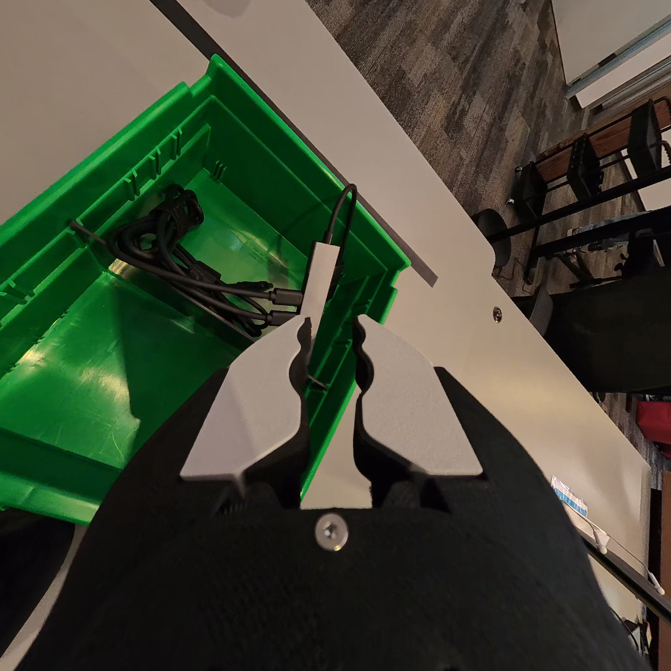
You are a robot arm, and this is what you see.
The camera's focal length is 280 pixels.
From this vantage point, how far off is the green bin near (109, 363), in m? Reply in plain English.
Seen from the camera, the green bin near (109, 363) lies at a depth of 0.22 metres.

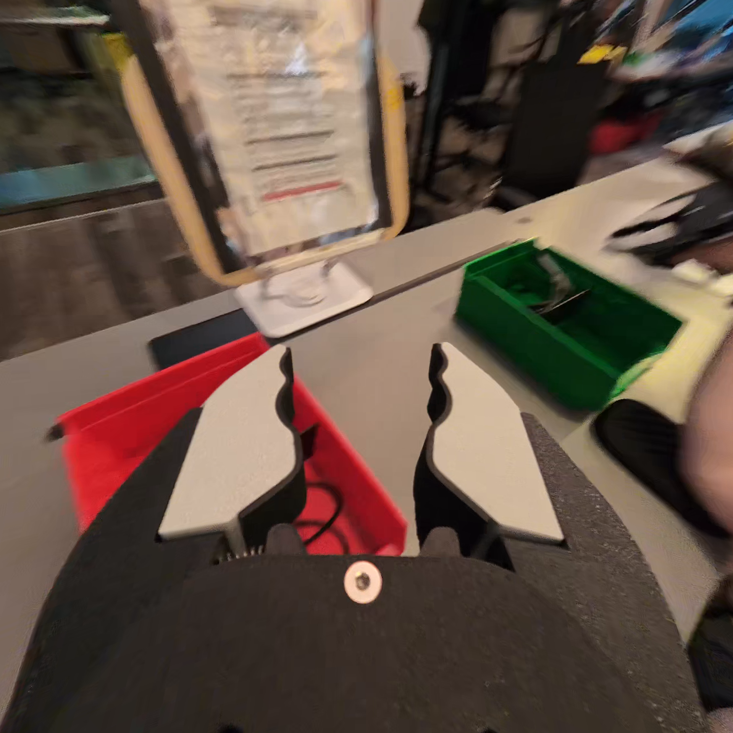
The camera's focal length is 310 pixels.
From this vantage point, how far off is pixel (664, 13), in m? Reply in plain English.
Seen from the camera, pixel (664, 13) lies at a depth of 3.32 metres.

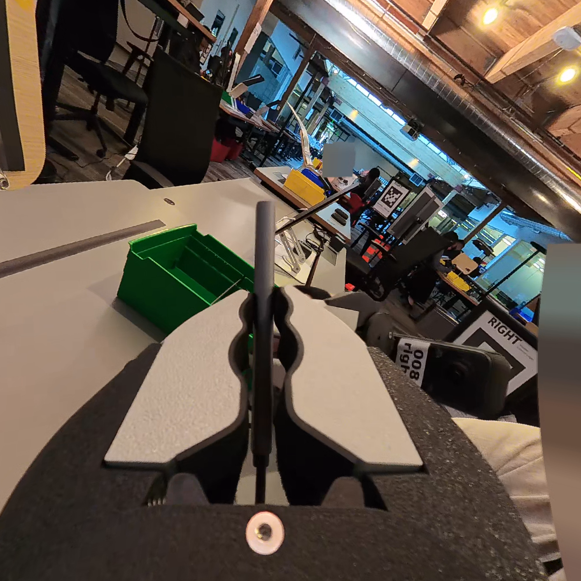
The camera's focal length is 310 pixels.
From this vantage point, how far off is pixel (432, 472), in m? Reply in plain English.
Seen from the camera, pixel (432, 472) lies at a depth of 0.06 metres.

